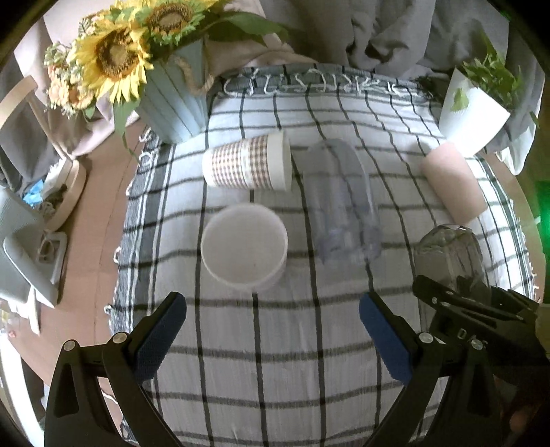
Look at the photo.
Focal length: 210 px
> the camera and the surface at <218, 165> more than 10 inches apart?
no
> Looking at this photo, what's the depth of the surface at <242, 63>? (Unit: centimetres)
31.2 centimetres
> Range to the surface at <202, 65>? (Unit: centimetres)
21.2 centimetres
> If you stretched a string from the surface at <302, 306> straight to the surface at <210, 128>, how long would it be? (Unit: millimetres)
304 millimetres
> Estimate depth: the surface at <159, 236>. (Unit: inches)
9.2 inches
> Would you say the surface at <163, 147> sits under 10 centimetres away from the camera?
no
